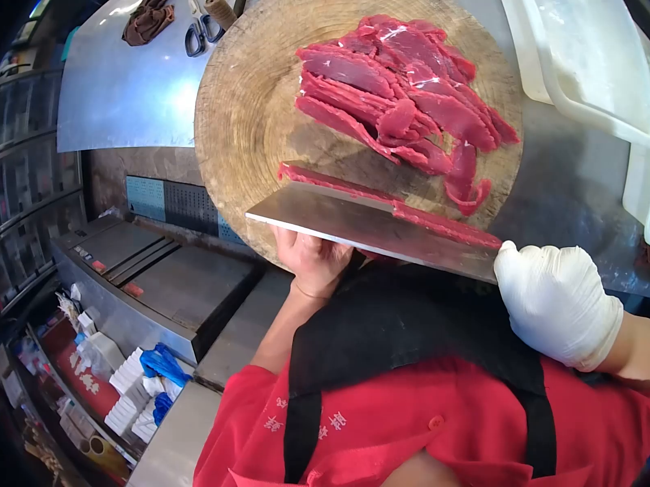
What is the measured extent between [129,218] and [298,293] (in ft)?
6.578

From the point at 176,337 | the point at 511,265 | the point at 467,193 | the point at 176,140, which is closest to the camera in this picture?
the point at 511,265

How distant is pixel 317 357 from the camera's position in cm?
18.0

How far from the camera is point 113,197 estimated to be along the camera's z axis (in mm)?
1505

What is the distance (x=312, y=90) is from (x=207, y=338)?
845 mm

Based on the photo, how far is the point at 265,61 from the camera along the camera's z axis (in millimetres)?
233

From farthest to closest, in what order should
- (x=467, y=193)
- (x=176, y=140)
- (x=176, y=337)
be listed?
1. (x=176, y=337)
2. (x=176, y=140)
3. (x=467, y=193)

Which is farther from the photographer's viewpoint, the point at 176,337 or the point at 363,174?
the point at 176,337

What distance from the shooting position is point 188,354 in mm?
742

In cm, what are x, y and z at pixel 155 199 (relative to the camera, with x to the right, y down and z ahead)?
(-120.3, -30.4, 144.6)

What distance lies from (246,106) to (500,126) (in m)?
0.293

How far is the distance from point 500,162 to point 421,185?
10.0cm

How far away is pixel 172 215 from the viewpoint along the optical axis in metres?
1.489

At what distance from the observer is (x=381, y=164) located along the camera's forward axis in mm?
258

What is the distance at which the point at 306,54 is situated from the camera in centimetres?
20.7

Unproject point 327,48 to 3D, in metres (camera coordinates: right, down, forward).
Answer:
(-0.001, -0.198, 0.197)

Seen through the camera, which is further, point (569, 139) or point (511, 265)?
point (569, 139)

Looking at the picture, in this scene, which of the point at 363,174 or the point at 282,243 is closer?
the point at 282,243

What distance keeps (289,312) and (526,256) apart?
10.28 inches

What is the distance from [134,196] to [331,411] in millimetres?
2032

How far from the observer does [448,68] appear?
0.589 ft

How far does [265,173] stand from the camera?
29.2cm

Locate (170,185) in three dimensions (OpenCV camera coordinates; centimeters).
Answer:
(-102.5, -37.2, 138.7)
